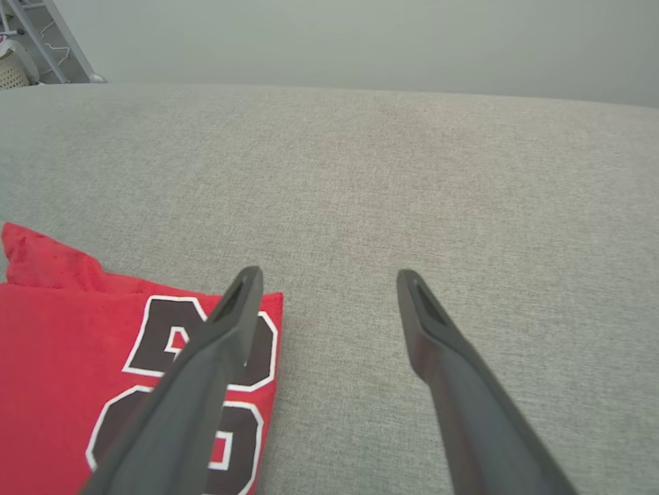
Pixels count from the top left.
I'd like the distance from the camera to the garment seen at (48, 372). Answer in cm. Answer: 17.6 centimeters
How far away does the surface at (174, 168) sit from the point where this was shot? Answer in cm. Answer: 28.4 centimeters
Find which of the surface at (137, 318) and the surface at (415, 212) lies farther from the camera. Answer: the surface at (415, 212)
